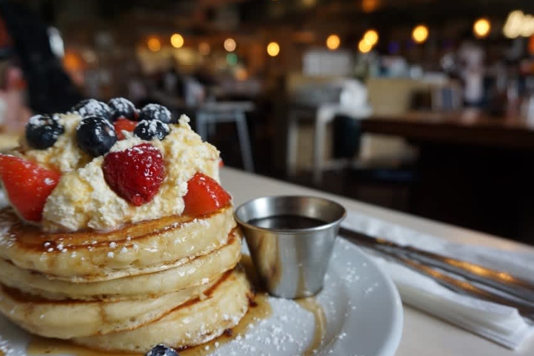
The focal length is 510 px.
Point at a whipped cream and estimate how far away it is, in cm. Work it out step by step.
Pixel: (96, 193)
Opposite edges: (52, 191), (217, 161)
Size in the image = √((217 − 52)² + (191 − 161)²) = 168 px
Physical size ≈ 8.7 cm
Depth = focal length × physical size / size in the image = 510 × 8.7 / 168 = 26.4 cm
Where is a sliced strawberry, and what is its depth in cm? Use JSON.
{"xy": [24, 183], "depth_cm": 26.0}
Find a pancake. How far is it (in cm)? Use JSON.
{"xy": [104, 245], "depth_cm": 24.4}
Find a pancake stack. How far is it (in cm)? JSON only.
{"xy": [120, 281], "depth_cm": 25.2}
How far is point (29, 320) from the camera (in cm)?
25.4
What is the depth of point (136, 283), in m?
0.25
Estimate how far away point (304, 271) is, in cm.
30.1
